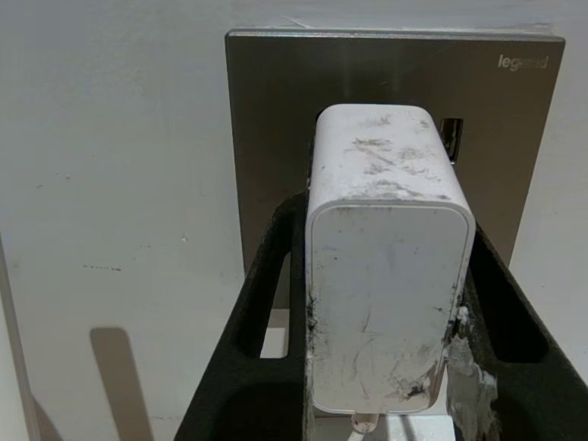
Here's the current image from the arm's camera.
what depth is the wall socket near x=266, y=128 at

about 13.8 cm

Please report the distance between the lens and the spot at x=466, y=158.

about 14.3 cm

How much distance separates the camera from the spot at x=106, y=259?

about 17.1 cm

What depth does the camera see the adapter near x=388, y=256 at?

about 8.8 cm

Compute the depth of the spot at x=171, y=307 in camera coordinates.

about 17.9 cm

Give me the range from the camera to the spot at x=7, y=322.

about 10.8 cm

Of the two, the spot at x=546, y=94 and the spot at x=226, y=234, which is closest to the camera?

the spot at x=546, y=94

